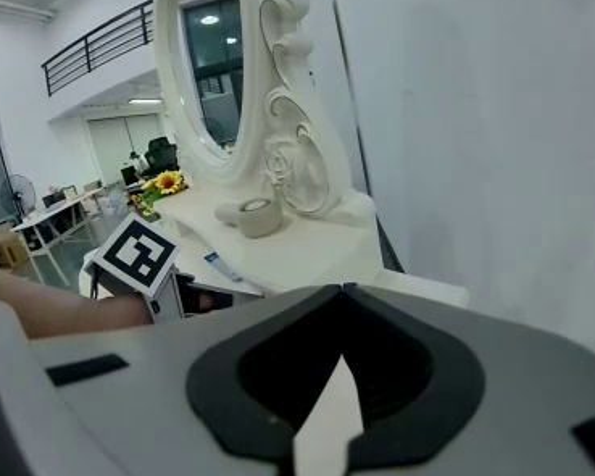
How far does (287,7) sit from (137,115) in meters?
6.234

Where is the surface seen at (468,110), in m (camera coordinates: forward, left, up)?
(0.338, -0.313, 0.220)

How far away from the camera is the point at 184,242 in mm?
675

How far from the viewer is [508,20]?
0.160 metres

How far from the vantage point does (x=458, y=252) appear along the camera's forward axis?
561 mm

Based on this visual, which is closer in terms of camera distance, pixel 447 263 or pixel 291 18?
pixel 291 18

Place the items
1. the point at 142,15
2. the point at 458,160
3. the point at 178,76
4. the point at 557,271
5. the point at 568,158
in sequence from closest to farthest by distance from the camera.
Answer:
the point at 568,158, the point at 557,271, the point at 458,160, the point at 178,76, the point at 142,15

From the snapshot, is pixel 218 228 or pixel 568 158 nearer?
pixel 568 158

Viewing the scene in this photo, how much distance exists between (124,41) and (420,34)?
477.9 centimetres

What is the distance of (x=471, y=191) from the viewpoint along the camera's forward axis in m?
0.419

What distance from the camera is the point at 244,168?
0.445 metres

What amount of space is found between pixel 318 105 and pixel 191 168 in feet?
1.799

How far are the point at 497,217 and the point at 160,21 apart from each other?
97.0cm

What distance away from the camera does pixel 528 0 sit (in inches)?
4.59

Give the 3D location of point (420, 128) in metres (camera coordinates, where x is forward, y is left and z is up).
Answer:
(0.580, -0.342, 0.296)

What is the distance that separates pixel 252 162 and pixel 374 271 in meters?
0.274

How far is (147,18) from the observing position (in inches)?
105.47

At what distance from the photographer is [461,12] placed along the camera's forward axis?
232 mm

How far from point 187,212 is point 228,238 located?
24.7 centimetres

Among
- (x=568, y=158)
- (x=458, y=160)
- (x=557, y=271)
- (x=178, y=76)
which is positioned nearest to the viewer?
(x=568, y=158)

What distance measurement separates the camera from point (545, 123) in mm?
185

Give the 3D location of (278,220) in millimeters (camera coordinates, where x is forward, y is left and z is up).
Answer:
(383, 30, 26)
